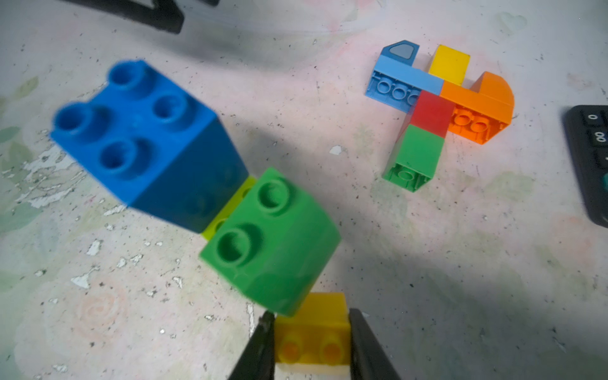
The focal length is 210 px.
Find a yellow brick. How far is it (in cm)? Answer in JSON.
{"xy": [450, 61], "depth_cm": 20.8}
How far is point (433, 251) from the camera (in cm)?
18.4
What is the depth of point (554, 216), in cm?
19.5
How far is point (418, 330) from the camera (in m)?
0.165
